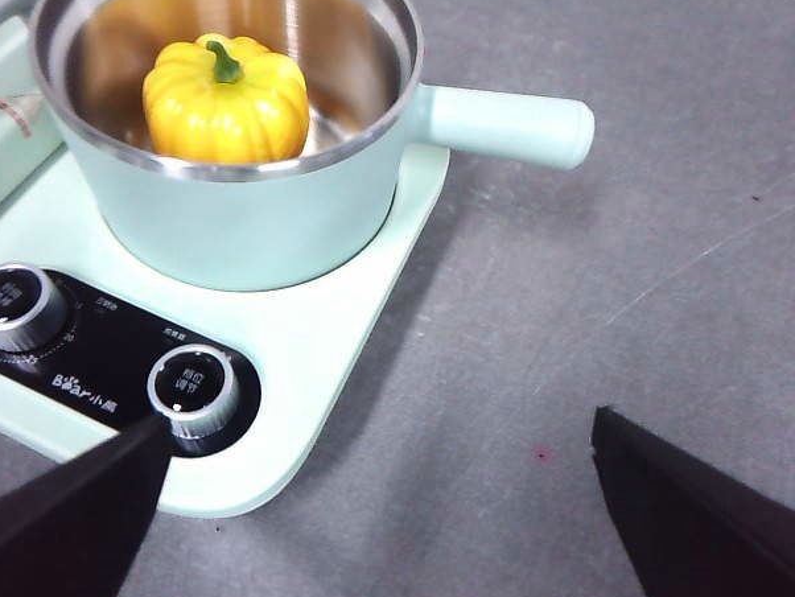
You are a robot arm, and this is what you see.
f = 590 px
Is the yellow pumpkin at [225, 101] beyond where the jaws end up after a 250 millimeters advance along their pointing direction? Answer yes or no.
no
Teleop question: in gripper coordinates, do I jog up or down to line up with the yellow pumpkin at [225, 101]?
It's up.
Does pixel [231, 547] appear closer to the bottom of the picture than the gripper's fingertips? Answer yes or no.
Yes.
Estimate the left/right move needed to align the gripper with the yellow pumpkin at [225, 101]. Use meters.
It's 0.072 meters to the left.
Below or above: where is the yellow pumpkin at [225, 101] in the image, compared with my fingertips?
The yellow pumpkin at [225, 101] appears above the fingertips in the image.
